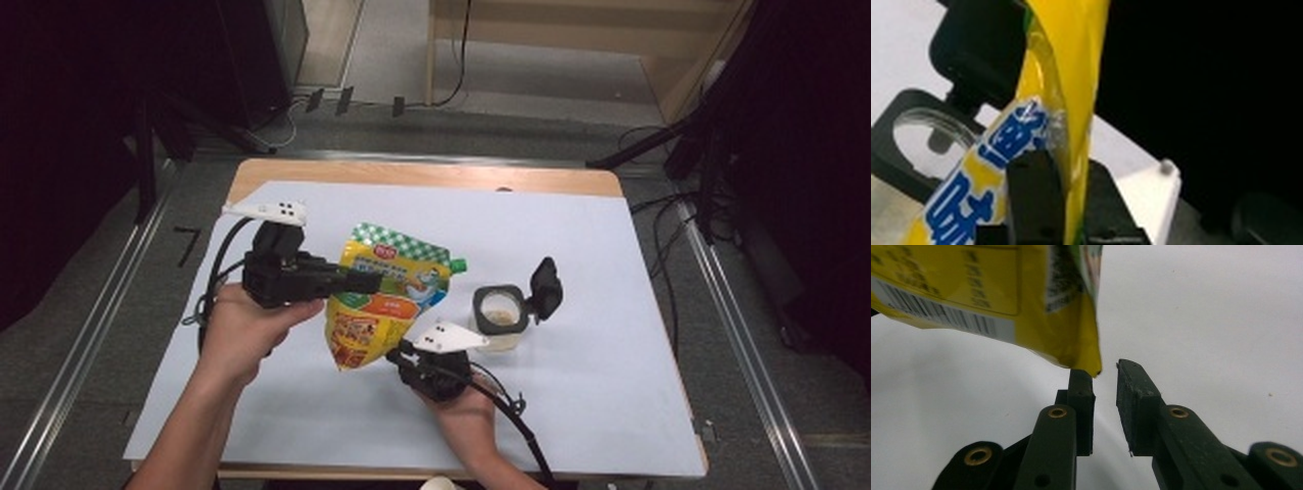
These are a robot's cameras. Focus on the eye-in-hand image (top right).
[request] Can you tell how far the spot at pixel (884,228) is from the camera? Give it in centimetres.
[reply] Roughly 30.4 cm from the viewpoint.
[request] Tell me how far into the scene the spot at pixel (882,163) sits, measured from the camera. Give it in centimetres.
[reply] Maybe 27.8 cm.
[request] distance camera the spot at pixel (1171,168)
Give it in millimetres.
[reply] Its depth is about 608 mm.
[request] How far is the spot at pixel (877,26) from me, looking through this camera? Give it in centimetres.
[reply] Looks like 49.1 cm.
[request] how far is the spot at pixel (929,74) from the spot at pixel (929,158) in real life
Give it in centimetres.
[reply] Around 18.6 cm.
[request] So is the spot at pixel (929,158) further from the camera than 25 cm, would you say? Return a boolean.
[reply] true
